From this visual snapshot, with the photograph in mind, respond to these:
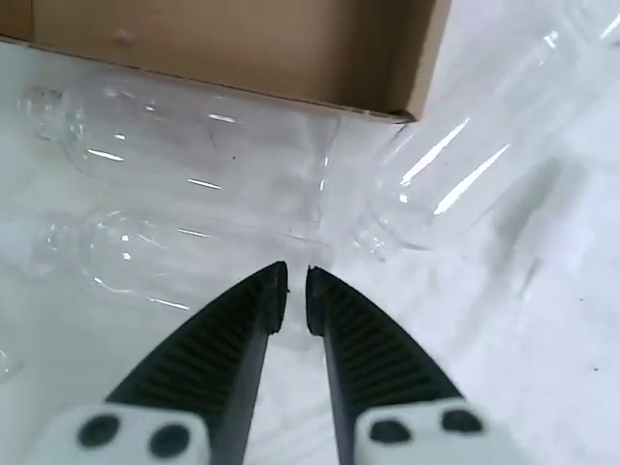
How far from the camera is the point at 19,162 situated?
0.624 ft

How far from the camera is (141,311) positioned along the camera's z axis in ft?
0.661

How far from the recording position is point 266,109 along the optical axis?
18.3 cm

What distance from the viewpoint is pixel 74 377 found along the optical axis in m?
0.207

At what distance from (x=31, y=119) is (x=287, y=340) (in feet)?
0.485

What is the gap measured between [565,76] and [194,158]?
0.521ft

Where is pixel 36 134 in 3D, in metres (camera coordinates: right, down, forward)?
(-0.121, -0.042, 0.188)

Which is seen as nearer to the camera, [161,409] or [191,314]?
[161,409]

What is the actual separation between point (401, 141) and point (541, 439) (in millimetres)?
159

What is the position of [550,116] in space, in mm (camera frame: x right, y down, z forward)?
(98, -49, 186)

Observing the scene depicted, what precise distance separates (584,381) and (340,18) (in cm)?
19.5

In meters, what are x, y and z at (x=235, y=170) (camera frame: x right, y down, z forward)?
(-0.035, -0.027, 0.187)

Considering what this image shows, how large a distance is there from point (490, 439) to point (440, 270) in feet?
0.424

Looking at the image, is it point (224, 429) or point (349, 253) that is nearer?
point (224, 429)

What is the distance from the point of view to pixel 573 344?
7.93 inches

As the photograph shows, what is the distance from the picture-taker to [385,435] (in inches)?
2.97

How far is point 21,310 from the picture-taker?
0.202m

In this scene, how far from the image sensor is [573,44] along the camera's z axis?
0.180 meters

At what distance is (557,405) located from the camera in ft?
0.683

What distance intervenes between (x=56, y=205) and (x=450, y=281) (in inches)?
7.07
